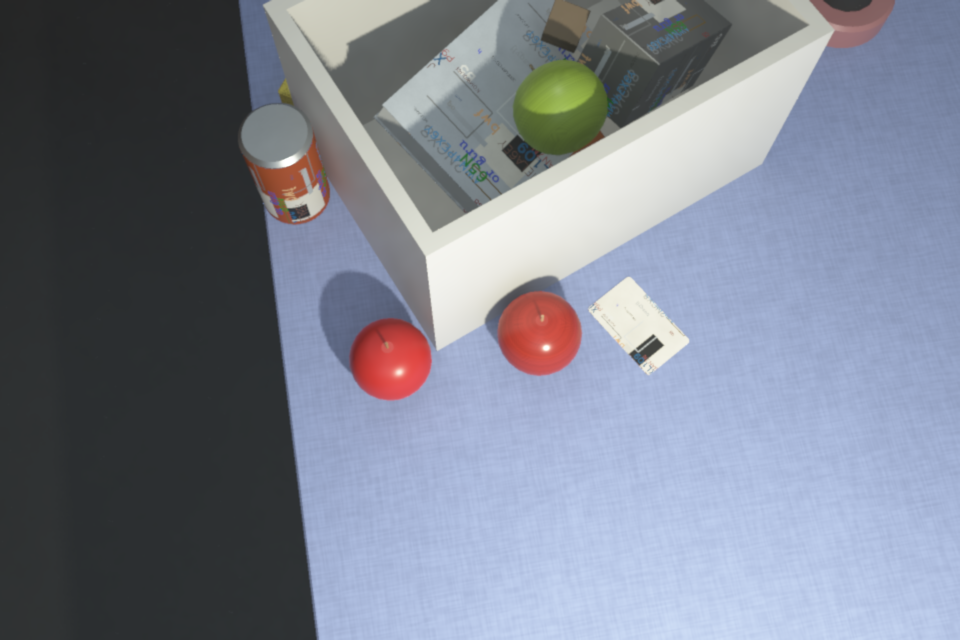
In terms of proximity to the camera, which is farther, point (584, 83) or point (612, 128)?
point (612, 128)

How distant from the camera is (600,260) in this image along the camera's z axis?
3.221 feet

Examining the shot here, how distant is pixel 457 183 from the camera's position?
84.4cm

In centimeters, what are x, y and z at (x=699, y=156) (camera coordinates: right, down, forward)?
(19.3, -14.4, 89.3)

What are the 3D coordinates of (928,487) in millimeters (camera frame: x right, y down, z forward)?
(402, 150, 907)

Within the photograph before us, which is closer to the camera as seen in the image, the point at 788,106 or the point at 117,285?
the point at 788,106

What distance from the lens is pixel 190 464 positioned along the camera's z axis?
1733 mm

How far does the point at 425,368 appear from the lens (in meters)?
0.89

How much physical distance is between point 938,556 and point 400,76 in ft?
2.17

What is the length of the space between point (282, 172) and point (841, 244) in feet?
1.77

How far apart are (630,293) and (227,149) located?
3.929 ft

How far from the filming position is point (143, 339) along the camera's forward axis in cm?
181.0

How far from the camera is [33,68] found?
2.00m

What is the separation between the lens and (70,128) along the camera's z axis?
195.8 cm

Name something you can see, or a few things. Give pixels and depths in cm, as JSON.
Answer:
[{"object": "block", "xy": [565, 25], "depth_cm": 86.6}, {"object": "card", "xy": [638, 325], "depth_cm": 95.8}]

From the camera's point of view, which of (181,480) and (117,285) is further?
(117,285)

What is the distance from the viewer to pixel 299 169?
2.948 feet

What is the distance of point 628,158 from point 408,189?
27.7 centimetres
